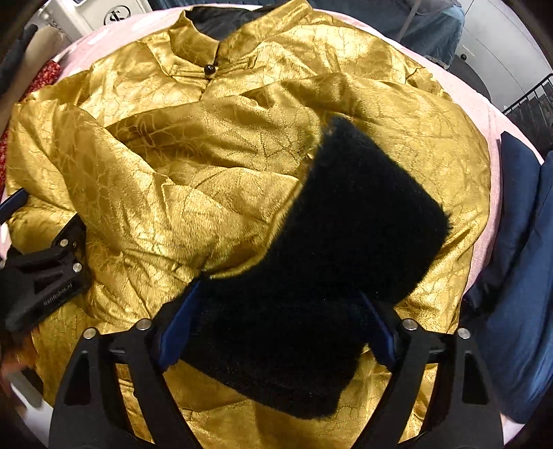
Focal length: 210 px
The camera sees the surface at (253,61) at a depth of 5.2 inches.
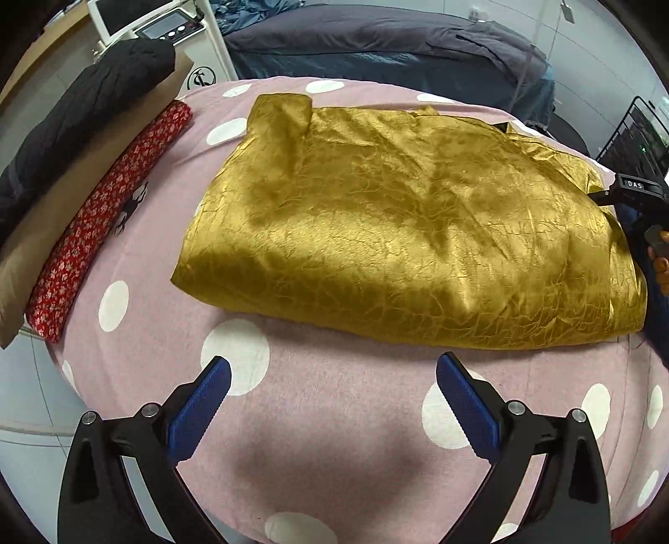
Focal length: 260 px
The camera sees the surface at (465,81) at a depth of 21.2 inches.
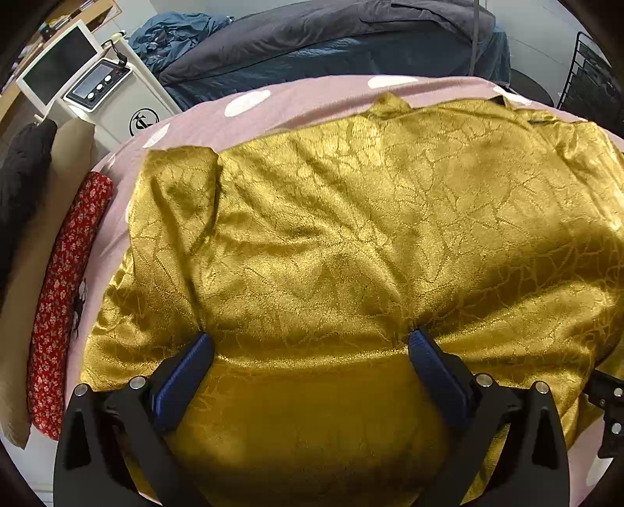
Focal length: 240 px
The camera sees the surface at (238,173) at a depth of 5.1 inches.
